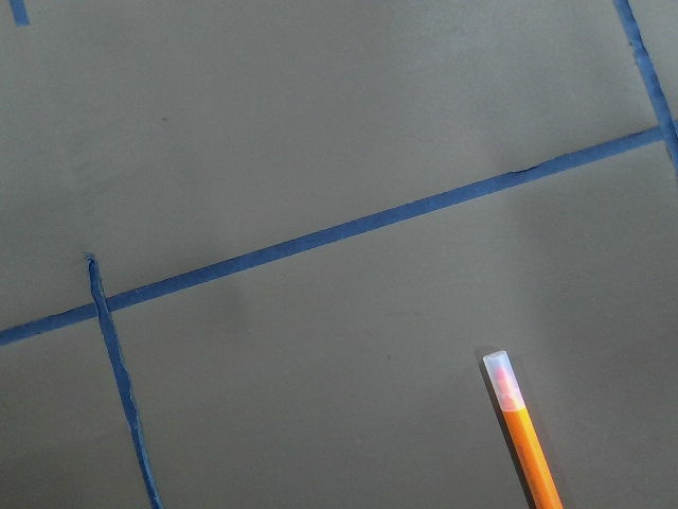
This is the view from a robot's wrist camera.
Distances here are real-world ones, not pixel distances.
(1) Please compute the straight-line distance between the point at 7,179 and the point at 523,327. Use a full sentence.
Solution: A string stretched from the point at 7,179 to the point at 523,327 would measure 14.5in.
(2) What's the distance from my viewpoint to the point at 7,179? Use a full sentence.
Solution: In this image, the depth of the point at 7,179 is roughly 13.5in.
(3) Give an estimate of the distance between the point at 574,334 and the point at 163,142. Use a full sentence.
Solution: distance from the point at 574,334 to the point at 163,142 is roughly 12.1in
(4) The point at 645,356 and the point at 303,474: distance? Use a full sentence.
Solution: A string stretched from the point at 645,356 to the point at 303,474 would measure 9.4in.
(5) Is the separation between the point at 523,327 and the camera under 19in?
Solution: Yes
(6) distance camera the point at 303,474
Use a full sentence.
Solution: Along the camera's viewing axis, the point at 303,474 is 12.9in out.
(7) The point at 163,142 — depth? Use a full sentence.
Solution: The z-distance from the camera to the point at 163,142 is 13.4in.
